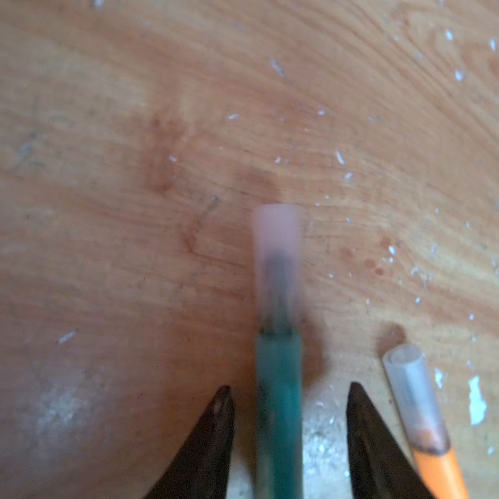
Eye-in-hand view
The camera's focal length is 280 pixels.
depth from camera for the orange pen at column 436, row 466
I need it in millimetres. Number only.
108
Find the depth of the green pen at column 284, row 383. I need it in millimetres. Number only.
95
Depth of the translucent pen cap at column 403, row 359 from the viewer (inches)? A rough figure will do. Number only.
4
